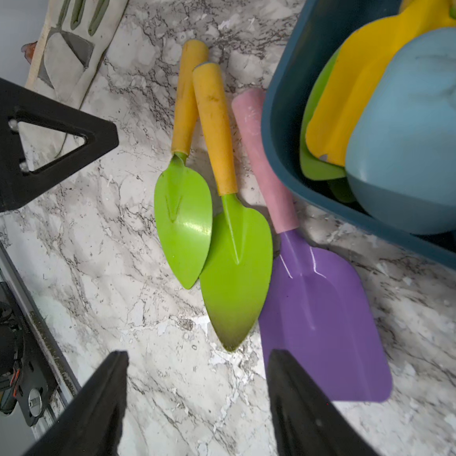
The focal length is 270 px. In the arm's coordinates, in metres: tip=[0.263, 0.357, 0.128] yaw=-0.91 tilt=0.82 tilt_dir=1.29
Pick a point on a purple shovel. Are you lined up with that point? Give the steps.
Purple shovel: pixel (316, 317)
Where the gripper would land if lowered vertically: (276, 319)
Error right in the picture ≈ 0.026 m
Error up in the picture ≈ 0.004 m
Picture right, in the arm's axes = (cos(yaw), sin(yaw)) = (cos(-0.91), sin(-0.91)) = (0.614, -0.790)
Picture up, in the arm's axes = (-sin(yaw), cos(yaw)) = (0.790, 0.614)
Move = error right × picture right + error up × picture up = 0.026 × (0.614, -0.790) + 0.004 × (0.790, 0.614) = (0.019, -0.018) m
Goal = tip + move = (0.263, 0.357) + (0.019, -0.018) = (0.282, 0.339) m
Distance to move = √(0.019² + (-0.018)²) = 0.026 m
Lined up (within 0.02 m)? 0.026 ≥ 0.02, so no
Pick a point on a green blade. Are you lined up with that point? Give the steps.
Green blade: pixel (234, 277)
Where the gripper would land if lowered vertically: (276, 319)
Error right in the picture ≈ -0.033 m
Error up in the picture ≈ 0.027 m
Picture right, in the arm's axes = (cos(yaw), sin(yaw)) = (cos(-0.91), sin(-0.91)) = (0.614, -0.790)
Picture up, in the arm's axes = (-sin(yaw), cos(yaw)) = (0.790, 0.614)
Move = error right × picture right + error up × picture up = -0.033 × (0.614, -0.790) + 0.027 × (0.790, 0.614) = (0.001, 0.043) m
Goal = tip + move = (0.263, 0.357) + (0.001, 0.043) = (0.264, 0.400) m
Distance to move = √(0.001² + 0.043²) = 0.043 m
Lined up (within 0.02 m)? 0.043 ≥ 0.02, so no
